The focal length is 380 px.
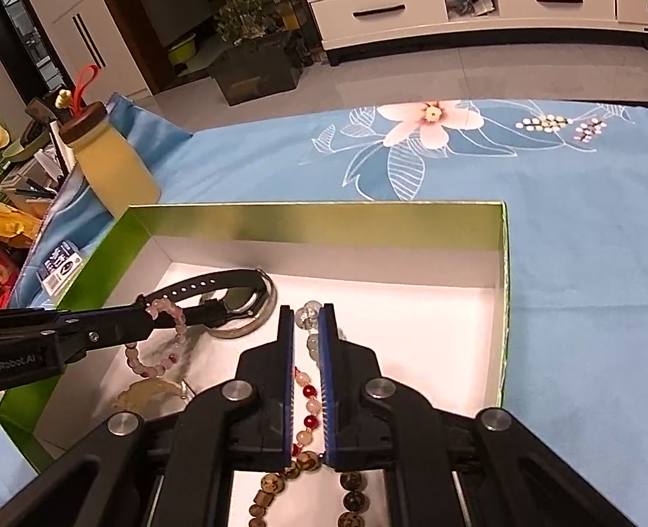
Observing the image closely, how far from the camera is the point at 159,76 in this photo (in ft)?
7.521

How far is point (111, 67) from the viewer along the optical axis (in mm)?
2143

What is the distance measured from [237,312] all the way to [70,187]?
28.5cm

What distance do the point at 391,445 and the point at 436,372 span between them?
5.40 inches

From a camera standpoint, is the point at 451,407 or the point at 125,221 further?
the point at 125,221

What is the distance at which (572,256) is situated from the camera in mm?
211

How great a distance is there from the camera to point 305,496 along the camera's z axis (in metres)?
0.170

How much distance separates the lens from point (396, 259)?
0.221 meters

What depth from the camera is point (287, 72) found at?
1.518 metres

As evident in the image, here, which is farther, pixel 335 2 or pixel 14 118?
pixel 14 118

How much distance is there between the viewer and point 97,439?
0.060 meters

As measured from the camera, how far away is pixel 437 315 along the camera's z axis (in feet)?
0.718

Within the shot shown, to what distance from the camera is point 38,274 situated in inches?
13.29

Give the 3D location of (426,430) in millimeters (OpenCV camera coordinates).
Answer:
(20, 34, 68)

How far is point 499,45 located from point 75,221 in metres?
1.745

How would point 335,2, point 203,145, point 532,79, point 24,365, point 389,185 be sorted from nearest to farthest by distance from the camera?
point 24,365, point 389,185, point 203,145, point 532,79, point 335,2

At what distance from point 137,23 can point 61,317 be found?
2713 millimetres

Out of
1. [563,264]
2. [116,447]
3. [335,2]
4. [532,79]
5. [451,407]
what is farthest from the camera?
[335,2]

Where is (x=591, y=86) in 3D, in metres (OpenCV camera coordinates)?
(1.013, -0.616, 1.017)

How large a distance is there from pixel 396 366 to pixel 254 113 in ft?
5.077

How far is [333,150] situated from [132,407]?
0.964 feet

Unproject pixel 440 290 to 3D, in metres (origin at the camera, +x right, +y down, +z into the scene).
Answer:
(0.072, 0.018, 0.227)
